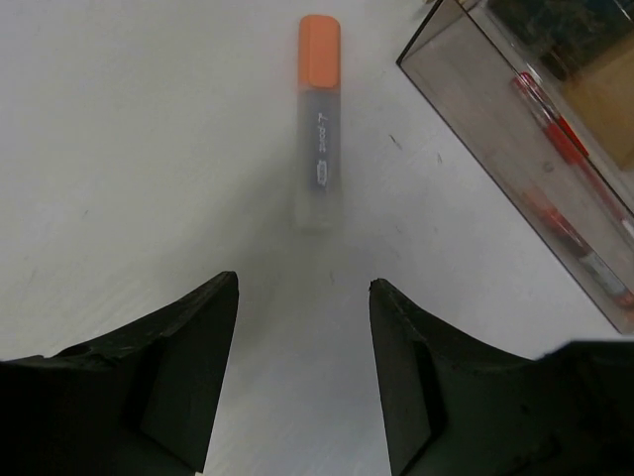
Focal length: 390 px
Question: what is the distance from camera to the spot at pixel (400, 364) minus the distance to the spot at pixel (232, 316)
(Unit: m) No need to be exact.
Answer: -0.05 meters.

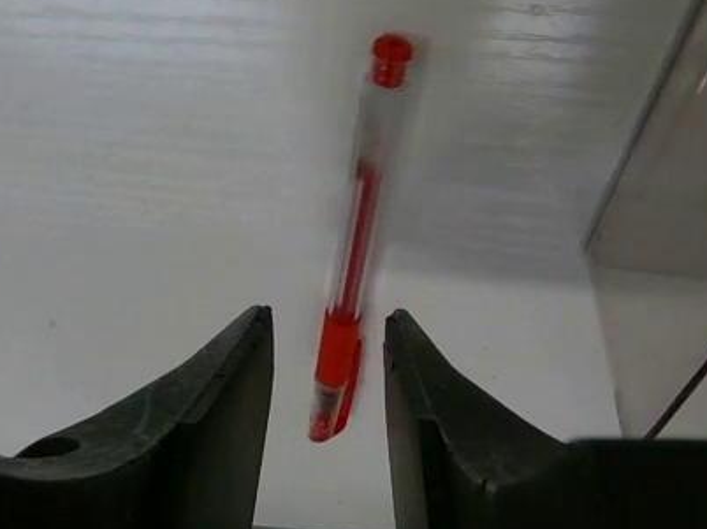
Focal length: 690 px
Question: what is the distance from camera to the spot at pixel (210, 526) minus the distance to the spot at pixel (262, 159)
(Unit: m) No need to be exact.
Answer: -0.08 meters.

